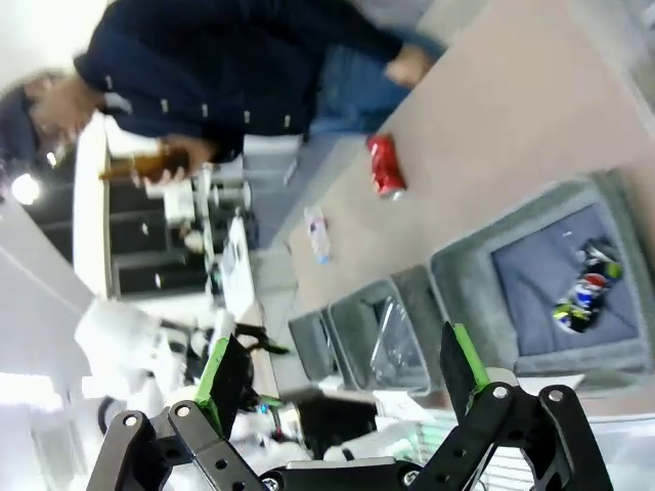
> how about the spot at (287, 434), is it farther than 80 centimeters from the camera
True or false?
True.
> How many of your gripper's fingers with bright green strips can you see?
You can see two of them.
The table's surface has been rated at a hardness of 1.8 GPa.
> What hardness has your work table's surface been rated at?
1.8 GPa
> What's the z-distance of the red can at (385, 165) from the camera? Roughly is fine. Reply in plain English.
Close to 71 centimeters.
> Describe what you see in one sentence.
A person in a dark shirt and cap holds a brown bottle beside a beige table with grey bins, a red can and a clear plastic bottle, seen past my green-edged gripper fingers.
> Between the CAN basket at (457, 287) and the crushed can at (580, 289), which is at greater depth? Reply in plain English.
The CAN basket is deeper.
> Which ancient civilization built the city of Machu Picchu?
The Inca
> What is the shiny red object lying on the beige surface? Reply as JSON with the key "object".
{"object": "can"}
